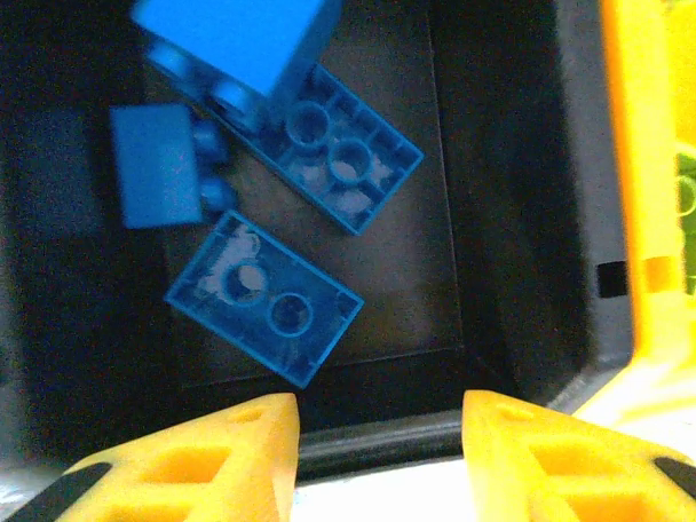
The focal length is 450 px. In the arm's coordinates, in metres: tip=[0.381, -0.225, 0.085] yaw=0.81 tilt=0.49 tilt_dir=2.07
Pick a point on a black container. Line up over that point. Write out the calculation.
Black container: at (487, 273)
Spot straight below the gripper: (347, 352)
Error right in the image ≈ 0.039 m
Error up in the image ≈ 0.029 m
Image right, in the arm's axes = (cos(yaw), sin(yaw)) = (cos(0.81), sin(0.81)) = (0.689, 0.724)
Image up, in the arm's axes = (-sin(yaw), cos(yaw)) = (-0.724, 0.689)
Move = error right · image right + error up · image up = 0.039 · (0.689, 0.724) + 0.029 · (-0.724, 0.689) = (0.006, 0.048) m
Goal = tip + move = (0.381, -0.225) + (0.006, 0.048) = (0.387, -0.177) m
Distance to move = √(0.006² + 0.048²) = 0.048 m
Already lined up (within 0.02 m)? 0.048 ≥ 0.02, so no
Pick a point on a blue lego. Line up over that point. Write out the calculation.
Blue lego: at (245, 286)
Spot straight below the gripper: (347, 352)
Error right in the image ≈ -0.032 m
Error up in the image ≈ 0.025 m
Image right, in the arm's axes = (cos(yaw), sin(yaw)) = (cos(0.81), sin(0.81)) = (0.689, 0.724)
Image up, in the arm's axes = (-sin(yaw), cos(yaw)) = (-0.724, 0.689)
Move = error right · image right + error up · image up = -0.032 · (0.689, 0.724) + 0.025 · (-0.724, 0.689) = (-0.040, -0.006) m
Goal = tip + move = (0.381, -0.225) + (-0.040, -0.006) = (0.341, -0.231) m
Distance to move = √((-0.040)² + (-0.006)²) = 0.040 m
Already lined up (within 0.02 m)? 0.040 ≥ 0.02, so no
